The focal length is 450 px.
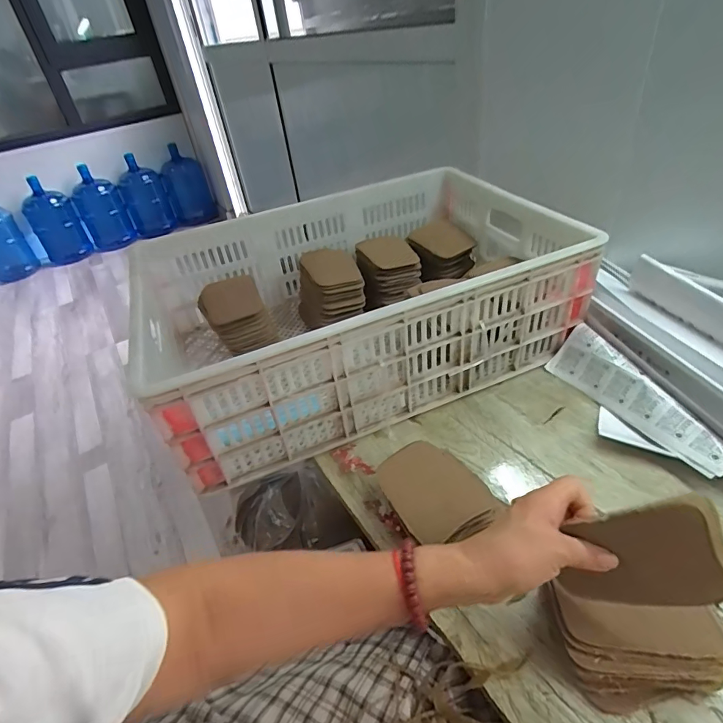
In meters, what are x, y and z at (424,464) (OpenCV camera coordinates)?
(0.072, 0.117, 0.506)

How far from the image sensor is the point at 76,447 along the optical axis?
164.3 cm

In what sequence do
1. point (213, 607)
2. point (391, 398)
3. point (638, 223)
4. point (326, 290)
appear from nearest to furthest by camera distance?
1. point (213, 607)
2. point (391, 398)
3. point (326, 290)
4. point (638, 223)

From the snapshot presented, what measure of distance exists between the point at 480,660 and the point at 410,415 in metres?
0.30

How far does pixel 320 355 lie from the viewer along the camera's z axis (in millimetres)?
504

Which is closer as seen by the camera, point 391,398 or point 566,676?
point 566,676

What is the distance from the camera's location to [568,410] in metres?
0.60

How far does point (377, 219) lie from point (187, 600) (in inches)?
30.12

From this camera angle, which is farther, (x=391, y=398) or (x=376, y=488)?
(x=391, y=398)

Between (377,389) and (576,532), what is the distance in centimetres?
29.5

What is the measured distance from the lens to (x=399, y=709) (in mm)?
388

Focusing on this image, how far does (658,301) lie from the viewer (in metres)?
0.62

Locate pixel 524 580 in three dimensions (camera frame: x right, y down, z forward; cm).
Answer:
(11.2, 15.0, 30.5)

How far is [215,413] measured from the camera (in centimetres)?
49.3

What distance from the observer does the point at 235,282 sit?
808mm

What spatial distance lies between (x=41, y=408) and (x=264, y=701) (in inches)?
68.90

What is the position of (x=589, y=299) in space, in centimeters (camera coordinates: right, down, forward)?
(33.3, -9.1, 65.0)

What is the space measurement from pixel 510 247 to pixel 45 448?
1.80 m

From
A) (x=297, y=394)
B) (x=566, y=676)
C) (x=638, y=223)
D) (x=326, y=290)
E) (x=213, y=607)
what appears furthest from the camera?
(x=638, y=223)

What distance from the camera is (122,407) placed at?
5.629 ft

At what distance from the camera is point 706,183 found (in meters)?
0.78

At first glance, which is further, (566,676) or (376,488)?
(376,488)

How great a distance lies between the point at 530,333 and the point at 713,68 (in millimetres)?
492
